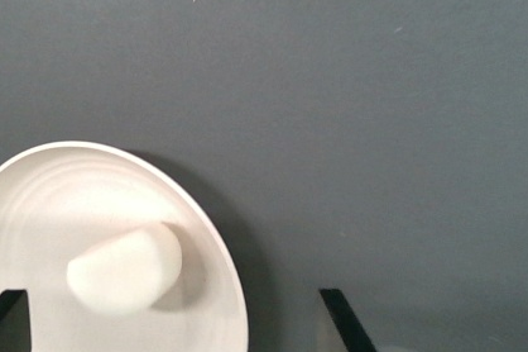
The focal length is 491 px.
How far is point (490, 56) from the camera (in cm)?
22.7
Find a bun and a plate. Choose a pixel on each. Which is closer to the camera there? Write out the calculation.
Bun: pixel (127, 267), depth: about 27.3 cm
Plate: pixel (36, 214), depth: about 31.3 cm
Depths: 27.3 < 31.3
Answer: bun
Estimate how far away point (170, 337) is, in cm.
28.8
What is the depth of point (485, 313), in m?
0.240
